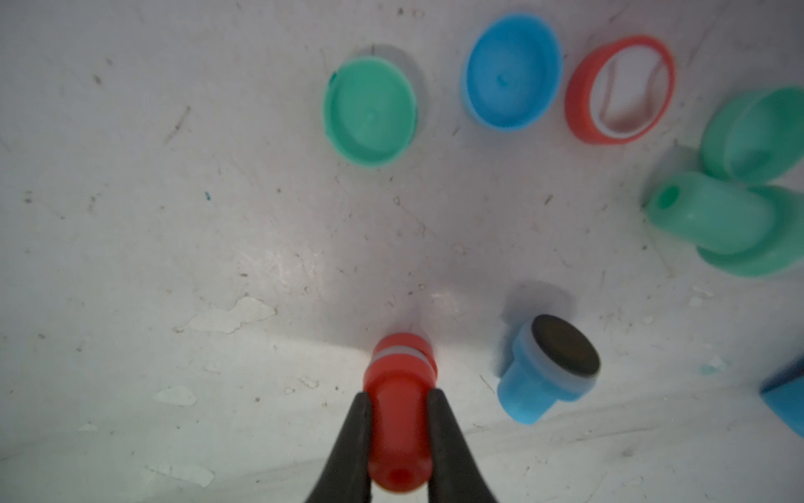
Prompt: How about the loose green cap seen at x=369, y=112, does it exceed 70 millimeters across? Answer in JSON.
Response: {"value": false}

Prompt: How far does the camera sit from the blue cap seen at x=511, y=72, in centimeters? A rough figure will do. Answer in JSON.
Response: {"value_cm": 8}

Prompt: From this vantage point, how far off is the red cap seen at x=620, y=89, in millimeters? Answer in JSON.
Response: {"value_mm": 79}

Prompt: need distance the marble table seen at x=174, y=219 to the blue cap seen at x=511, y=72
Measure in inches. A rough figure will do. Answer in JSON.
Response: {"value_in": 5}

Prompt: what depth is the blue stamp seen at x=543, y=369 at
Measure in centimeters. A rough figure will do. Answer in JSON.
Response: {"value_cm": 9}

